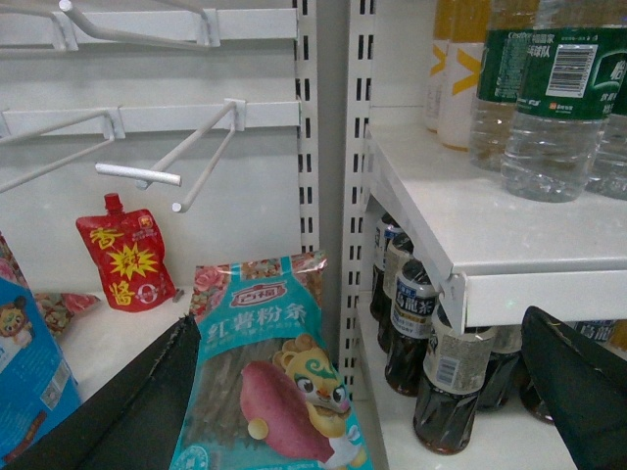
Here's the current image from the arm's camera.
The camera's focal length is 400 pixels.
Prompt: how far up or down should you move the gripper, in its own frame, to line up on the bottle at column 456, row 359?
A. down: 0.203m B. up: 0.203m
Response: A

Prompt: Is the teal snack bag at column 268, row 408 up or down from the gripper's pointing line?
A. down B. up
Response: A

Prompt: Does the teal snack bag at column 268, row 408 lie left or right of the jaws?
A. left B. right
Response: A

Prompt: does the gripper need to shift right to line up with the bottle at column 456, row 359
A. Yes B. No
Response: A

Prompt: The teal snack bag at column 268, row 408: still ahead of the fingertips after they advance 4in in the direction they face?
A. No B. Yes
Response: B

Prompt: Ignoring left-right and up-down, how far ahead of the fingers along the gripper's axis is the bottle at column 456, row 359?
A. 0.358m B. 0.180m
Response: B

